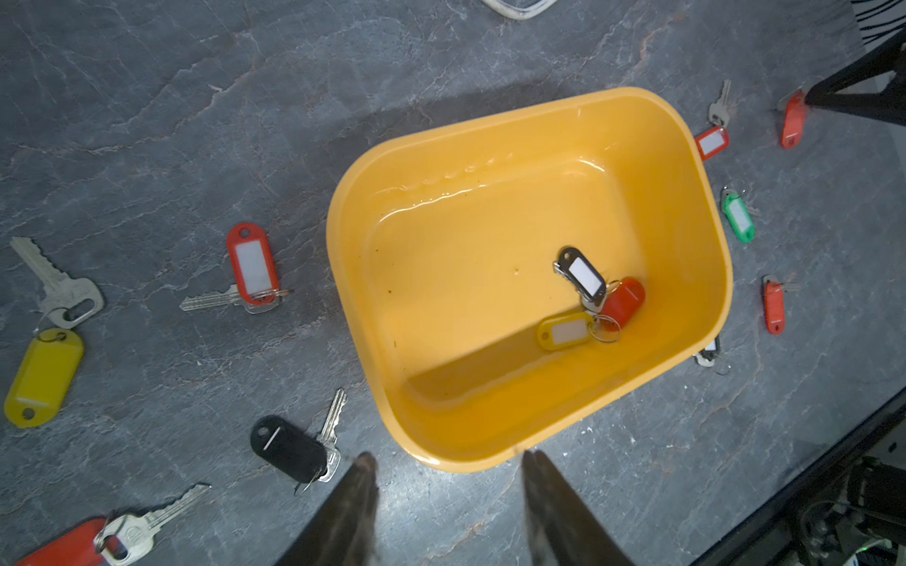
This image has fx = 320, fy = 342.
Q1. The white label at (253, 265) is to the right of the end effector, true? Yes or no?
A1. no

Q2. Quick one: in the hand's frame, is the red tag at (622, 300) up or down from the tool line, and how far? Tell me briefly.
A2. Move the gripper 38 mm down.

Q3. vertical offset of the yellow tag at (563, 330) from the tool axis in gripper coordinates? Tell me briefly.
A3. The gripper should go 50 mm down.

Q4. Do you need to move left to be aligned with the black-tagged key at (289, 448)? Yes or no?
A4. yes

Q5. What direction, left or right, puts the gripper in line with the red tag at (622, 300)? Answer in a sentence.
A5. The red tag at (622, 300) is positioned to the gripper's right.

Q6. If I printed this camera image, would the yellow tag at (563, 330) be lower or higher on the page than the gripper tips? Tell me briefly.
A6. In the camera image, the yellow tag at (563, 330) appears higher than the gripper tips.

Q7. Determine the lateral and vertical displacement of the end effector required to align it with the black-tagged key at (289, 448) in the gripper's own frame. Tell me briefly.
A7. Move 98 mm left and 81 mm down.

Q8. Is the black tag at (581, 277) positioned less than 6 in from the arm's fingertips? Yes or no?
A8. no

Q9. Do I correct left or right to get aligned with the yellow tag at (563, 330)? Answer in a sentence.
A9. With the gripper as reference, the yellow tag at (563, 330) sits to the right.

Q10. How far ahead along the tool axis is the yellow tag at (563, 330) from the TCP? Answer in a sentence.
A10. In the gripper's forward direction, the gap from the tips to the yellow tag at (563, 330) measures 140 mm.

